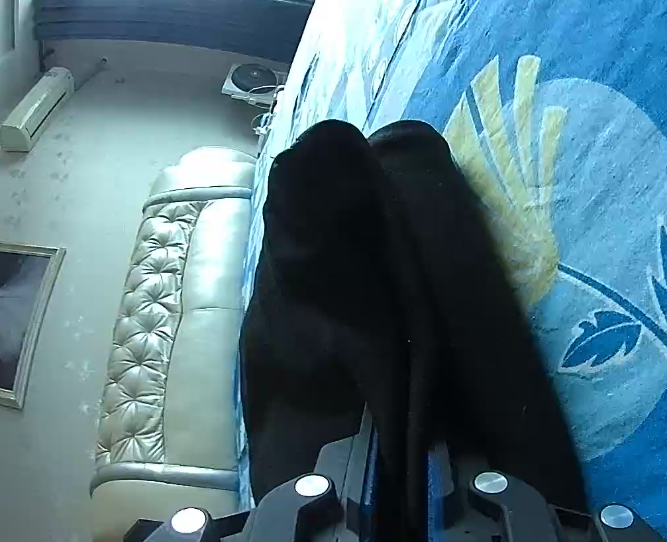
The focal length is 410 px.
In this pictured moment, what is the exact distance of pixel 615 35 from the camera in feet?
0.232

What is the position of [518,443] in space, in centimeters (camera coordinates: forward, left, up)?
(8.2, -4.3, -4.1)

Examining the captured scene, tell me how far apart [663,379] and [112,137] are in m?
2.905

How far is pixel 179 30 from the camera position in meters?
2.554

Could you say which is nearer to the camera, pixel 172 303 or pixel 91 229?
pixel 172 303

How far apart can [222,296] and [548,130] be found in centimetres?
154.7

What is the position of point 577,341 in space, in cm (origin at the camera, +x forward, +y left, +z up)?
(7.9, -5.5, -1.6)

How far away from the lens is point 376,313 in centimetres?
12.1

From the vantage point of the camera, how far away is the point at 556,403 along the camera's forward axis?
0.270 feet

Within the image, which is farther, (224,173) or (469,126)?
(224,173)

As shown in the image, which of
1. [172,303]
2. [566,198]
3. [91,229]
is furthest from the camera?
[91,229]

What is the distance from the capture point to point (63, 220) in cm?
191.1

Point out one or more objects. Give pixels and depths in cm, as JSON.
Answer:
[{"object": "pants", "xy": [375, 271], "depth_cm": 12.8}, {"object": "cream tufted headboard", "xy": [163, 325], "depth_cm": 149.0}]

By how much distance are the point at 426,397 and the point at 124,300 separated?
1748mm

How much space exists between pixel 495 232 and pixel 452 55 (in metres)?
0.094

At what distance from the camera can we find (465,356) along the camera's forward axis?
3.87 inches

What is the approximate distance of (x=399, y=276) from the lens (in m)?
0.117

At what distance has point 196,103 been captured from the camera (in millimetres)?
2664
